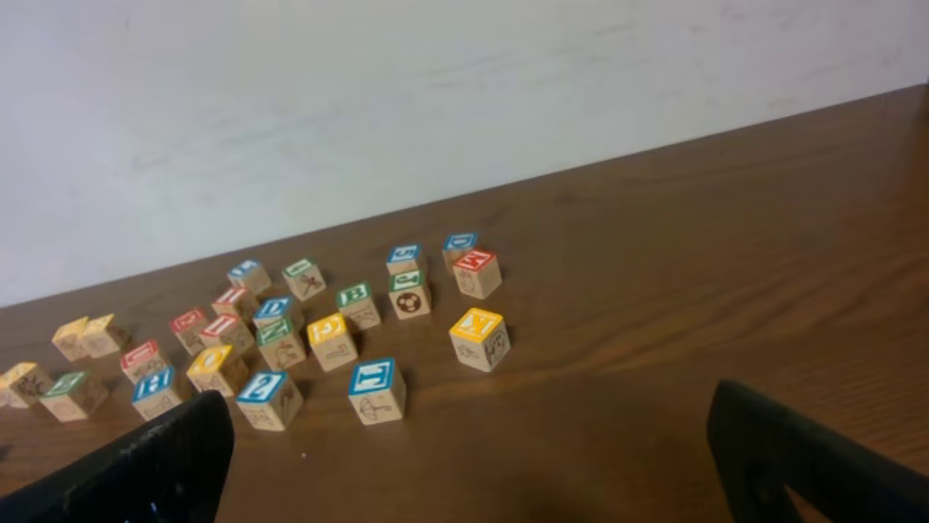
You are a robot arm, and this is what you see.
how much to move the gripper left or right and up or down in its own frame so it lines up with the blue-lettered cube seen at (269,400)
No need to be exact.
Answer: left 0.13 m, down 0.15 m
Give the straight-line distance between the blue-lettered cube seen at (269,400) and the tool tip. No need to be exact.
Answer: 0.27 m
